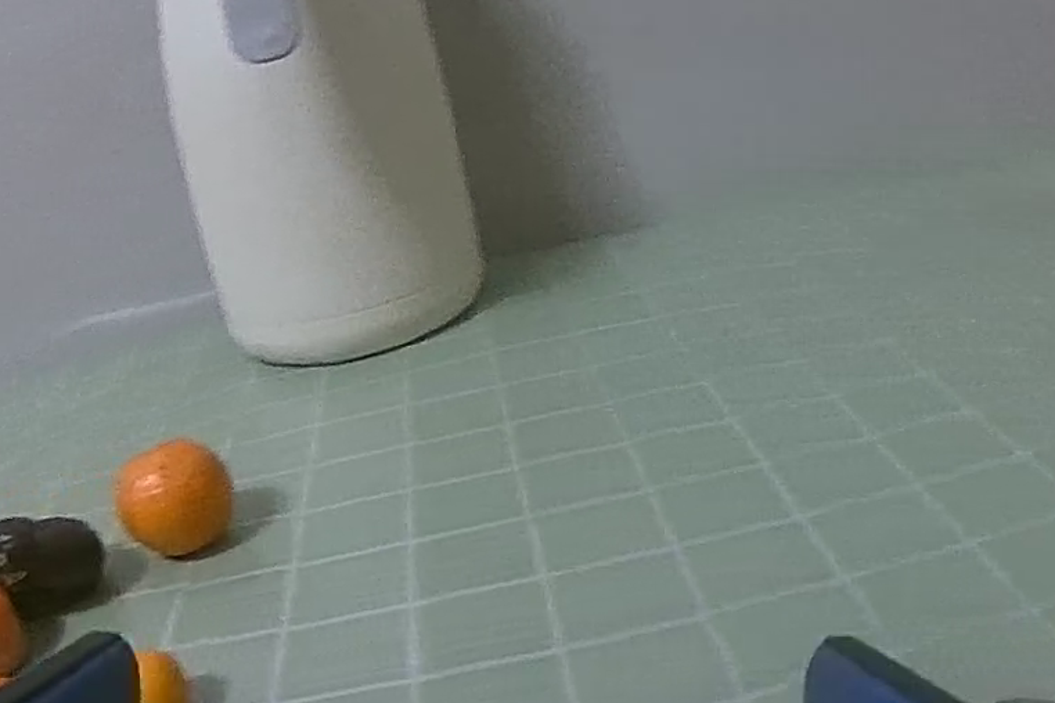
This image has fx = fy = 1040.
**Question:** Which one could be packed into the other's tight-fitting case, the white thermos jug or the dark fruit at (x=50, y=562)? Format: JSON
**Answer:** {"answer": "the dark fruit"}

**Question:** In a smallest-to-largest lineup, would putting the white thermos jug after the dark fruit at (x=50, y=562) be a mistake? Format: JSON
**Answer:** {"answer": "no"}

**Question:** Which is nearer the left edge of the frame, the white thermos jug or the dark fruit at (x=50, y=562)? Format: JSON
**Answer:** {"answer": "the dark fruit"}

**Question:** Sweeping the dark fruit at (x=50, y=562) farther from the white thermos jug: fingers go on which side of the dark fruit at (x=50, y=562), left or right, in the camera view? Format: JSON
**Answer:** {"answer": "right"}

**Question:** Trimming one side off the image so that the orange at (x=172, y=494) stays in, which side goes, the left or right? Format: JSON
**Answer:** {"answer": "right"}

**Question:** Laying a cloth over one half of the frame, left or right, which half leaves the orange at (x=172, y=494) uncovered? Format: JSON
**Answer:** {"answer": "right"}

